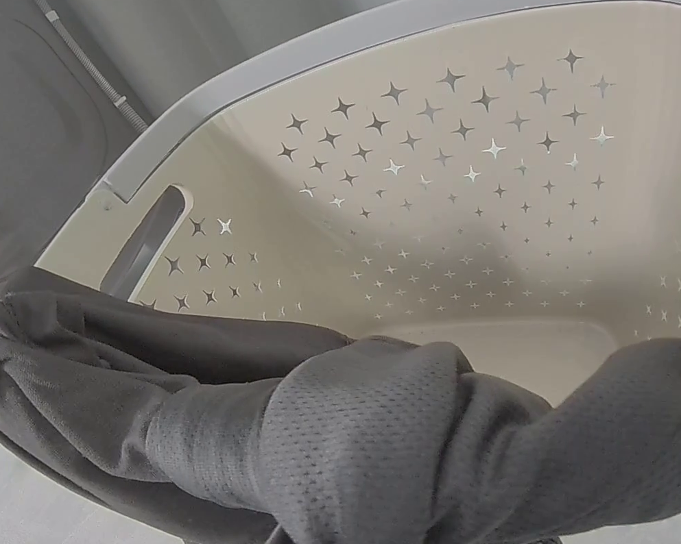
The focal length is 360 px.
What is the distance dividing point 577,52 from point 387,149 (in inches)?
6.17

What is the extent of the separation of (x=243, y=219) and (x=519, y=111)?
24.1cm

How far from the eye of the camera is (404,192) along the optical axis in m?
0.31

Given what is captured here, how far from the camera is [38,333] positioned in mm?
97

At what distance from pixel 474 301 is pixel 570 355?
0.414ft

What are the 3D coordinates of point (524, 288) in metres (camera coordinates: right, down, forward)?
(0.202, 0.016, 0.364)

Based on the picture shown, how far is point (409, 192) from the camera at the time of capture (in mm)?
313

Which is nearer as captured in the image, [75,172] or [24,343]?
[24,343]

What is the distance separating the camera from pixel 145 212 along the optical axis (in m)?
0.24

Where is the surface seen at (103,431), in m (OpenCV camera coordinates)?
(-0.076, 0.050, 0.093)

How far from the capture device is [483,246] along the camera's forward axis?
1.114 ft

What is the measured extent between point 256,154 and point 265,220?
0.203ft

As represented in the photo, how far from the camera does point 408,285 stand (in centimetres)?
41.3

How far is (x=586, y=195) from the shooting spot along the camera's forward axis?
260 mm

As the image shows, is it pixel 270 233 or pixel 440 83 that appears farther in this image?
pixel 270 233

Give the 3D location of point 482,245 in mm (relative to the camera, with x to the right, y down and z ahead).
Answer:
(140, -28, 339)

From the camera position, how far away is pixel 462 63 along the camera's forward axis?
0.719 ft

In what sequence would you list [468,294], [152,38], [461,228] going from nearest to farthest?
[461,228], [468,294], [152,38]

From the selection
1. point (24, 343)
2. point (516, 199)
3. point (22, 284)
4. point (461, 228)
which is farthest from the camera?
point (461, 228)

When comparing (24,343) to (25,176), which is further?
(25,176)

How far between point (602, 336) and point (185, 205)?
432 millimetres

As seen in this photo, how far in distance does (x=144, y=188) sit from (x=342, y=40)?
0.580 feet

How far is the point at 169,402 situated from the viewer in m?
0.10
